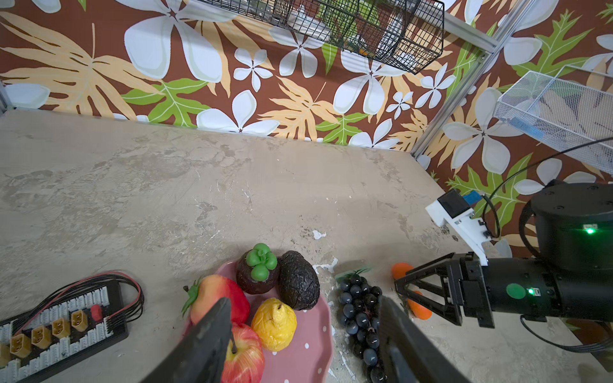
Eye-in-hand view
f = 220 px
The lateral and vertical move bringing the gripper in line with the yellow lemon is 3.8 cm left and 16.2 cm down.
The distance from the fingertips to the dark bumpy avocado seen at (298, 282) is 21.1 cm.
The approach depth from the fingertips to the yellow lemon is about 9.8 cm.
Straight-line range from the fingertips to the green-topped mangosteen seen at (256, 266): 20.8 cm.
